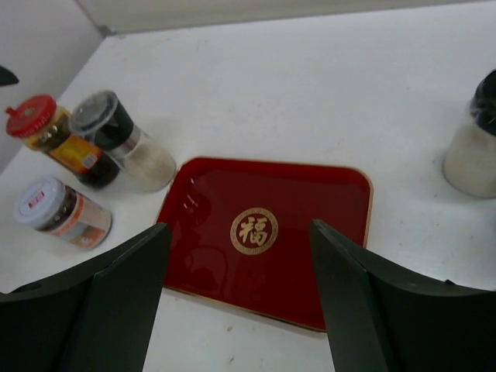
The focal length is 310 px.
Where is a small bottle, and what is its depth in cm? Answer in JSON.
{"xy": [39, 122], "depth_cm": 34.9}
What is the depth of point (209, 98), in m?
0.482
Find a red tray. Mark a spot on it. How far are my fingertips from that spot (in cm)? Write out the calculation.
Where the fingertips would meet: at (239, 228), depth ≈ 14.9 cm
Red tray: at (238, 216), depth ≈ 35.6 cm
Forward = object depth - fingertip depth = 35.6 - 14.9 = 20.7 cm
Right of the fingertips ≈ -0.8 cm
Down from the fingertips ≈ 1.3 cm
Straight-line distance = √(forward² + right² + down²) = √(20.7² + (-0.8)² + 1.3²) = 20.8 cm
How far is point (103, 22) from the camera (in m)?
0.737
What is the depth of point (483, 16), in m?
0.396
